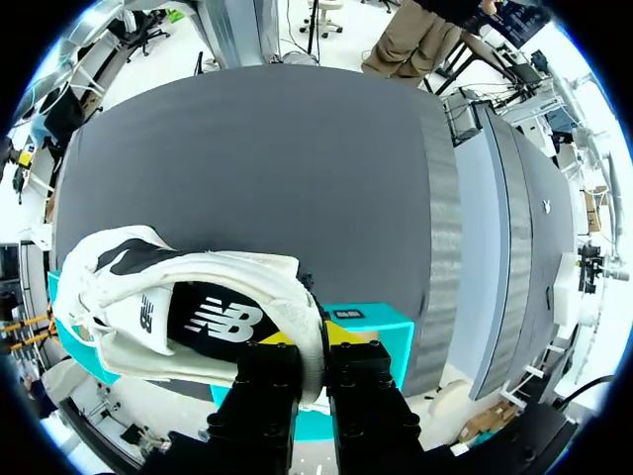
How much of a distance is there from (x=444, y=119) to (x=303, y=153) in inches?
19.34

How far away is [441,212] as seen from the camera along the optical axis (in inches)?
18.87

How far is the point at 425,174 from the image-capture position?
477 mm

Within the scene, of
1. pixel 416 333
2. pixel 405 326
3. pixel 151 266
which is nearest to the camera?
pixel 151 266

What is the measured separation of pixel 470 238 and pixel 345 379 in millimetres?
972

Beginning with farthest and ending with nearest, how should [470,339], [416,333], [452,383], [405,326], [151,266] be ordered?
[452,383] > [470,339] > [416,333] > [405,326] > [151,266]

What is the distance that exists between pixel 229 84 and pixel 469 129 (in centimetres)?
157.0

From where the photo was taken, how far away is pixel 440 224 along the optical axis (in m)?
0.478

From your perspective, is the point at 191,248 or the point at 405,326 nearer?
the point at 405,326

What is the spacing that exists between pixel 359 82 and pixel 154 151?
61.8 centimetres

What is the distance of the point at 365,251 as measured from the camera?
18.03 inches

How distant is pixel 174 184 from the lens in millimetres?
421

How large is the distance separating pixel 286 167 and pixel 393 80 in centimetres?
46.8

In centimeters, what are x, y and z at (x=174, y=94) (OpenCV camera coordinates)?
(-44.0, -46.6, 41.8)

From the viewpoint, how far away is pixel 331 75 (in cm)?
46.2

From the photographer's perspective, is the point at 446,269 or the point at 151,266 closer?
the point at 151,266

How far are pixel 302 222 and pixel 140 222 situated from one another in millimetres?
435

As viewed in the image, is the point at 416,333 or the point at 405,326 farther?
the point at 416,333

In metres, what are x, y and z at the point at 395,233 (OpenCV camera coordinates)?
(0.189, -0.023, 0.466)

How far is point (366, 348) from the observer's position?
0.082 m

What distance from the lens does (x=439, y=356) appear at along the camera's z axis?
1.567ft

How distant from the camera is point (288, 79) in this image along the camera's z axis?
450mm

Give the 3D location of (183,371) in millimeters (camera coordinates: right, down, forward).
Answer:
(-81, 80, 92)
